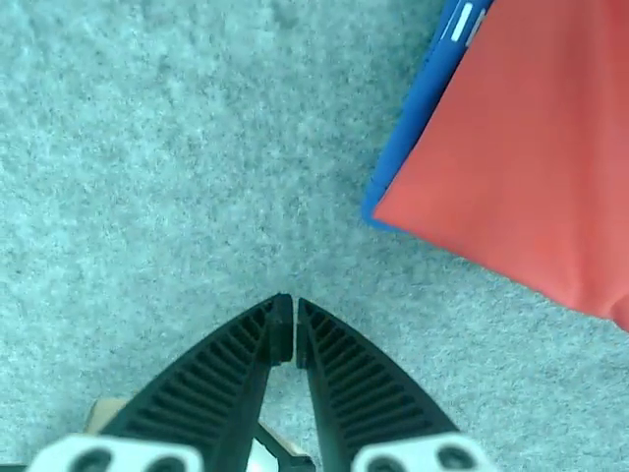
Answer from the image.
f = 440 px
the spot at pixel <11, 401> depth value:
270 millimetres
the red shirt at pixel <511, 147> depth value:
164 millimetres
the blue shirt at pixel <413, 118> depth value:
172 millimetres
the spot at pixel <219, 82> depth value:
190 millimetres
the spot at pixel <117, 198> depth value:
213 millimetres
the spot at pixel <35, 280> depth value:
233 millimetres
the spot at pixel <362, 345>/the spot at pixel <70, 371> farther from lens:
the spot at pixel <70, 371>
